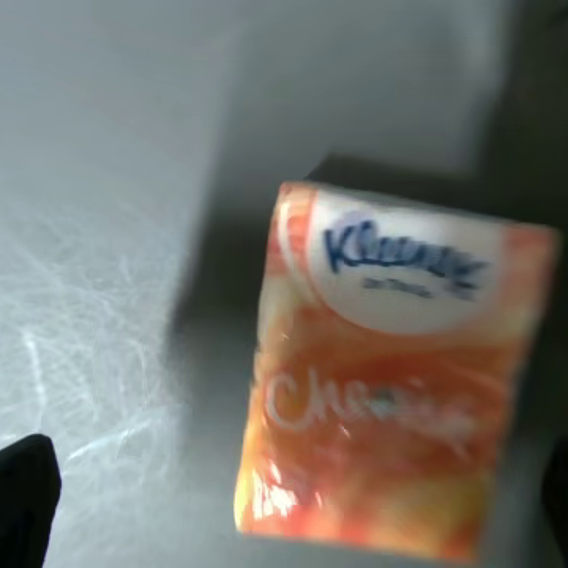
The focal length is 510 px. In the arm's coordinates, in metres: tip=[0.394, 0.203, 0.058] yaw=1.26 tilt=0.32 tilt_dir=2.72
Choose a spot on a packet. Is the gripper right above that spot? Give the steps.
Packet: pixel (404, 284)
Spot straight below the gripper: (290, 450)
Error right in the picture ≈ 0.022 m
Error up in the picture ≈ 0.033 m
Picture right, in the arm's axes = (cos(yaw), sin(yaw)) = (cos(1.26), sin(1.26)) = (0.306, 0.952)
Picture up, in the arm's axes = (-sin(yaw), cos(yaw)) = (-0.952, 0.306)
Move = error right · picture right + error up · picture up = 0.022 · (0.306, 0.952) + 0.033 · (-0.952, 0.306) = (-0.025, 0.031) m
Goal = tip + move = (0.394, 0.203) + (-0.025, 0.031) = (0.369, 0.234) m
Distance to move = √((-0.025)² + 0.031²) = 0.040 m
Lined up (within 0.02 m)? 0.040 ≥ 0.02, so no
